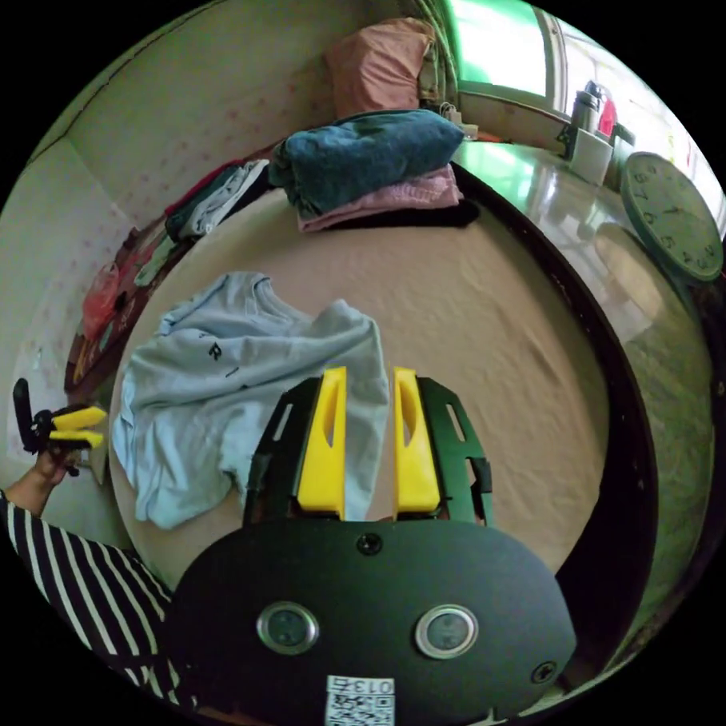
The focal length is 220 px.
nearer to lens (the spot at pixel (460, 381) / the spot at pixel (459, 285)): the spot at pixel (460, 381)
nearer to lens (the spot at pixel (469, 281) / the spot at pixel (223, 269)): the spot at pixel (469, 281)
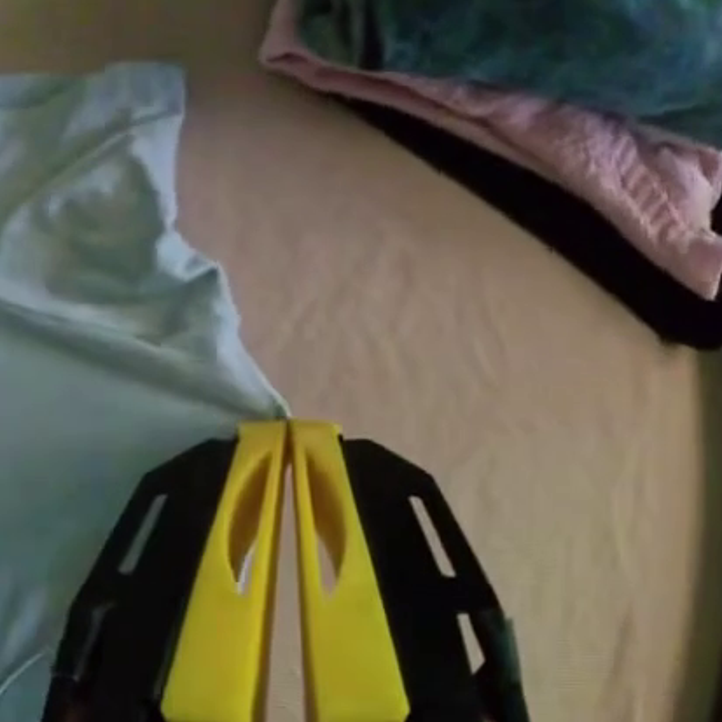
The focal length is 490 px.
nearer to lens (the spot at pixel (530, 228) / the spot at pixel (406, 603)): the spot at pixel (406, 603)
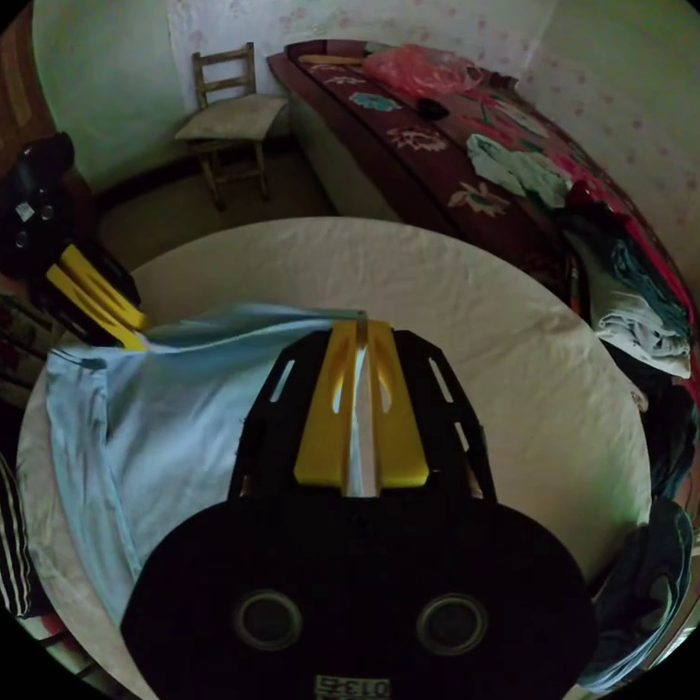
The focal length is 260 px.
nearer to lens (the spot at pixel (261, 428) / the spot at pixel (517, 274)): the spot at pixel (261, 428)
